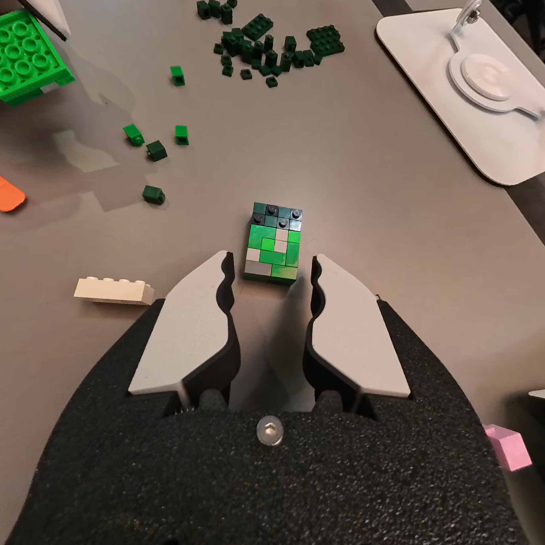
1. So which is further, the spot at (368, 46) or the spot at (299, 529)?
the spot at (368, 46)
2. Say whether the spot at (280, 373) is located less than 20 cm from the camera that shot this.
yes
3. Quick one: depth of the spot at (398, 6)? I need it in cm.
~26.9 cm
4. distance camera the spot at (67, 306)
I need it in cm.
~12.9 cm
5. How far away does the spot at (39, 5) sit from the point where this was shot? I need it in cm.
~10.4 cm
6. What is the direct line distance between the spot at (398, 6) and the spot at (280, 373)? I need it in cm.
~42.0 cm
7. What's the as-the-crow-flies distance from the spot at (368, 46) to the spot at (67, 306)? I need it in cm.
~35.1 cm
8. What's the camera depth reading for the spot at (465, 83)? I need it in cm.
~23.4 cm
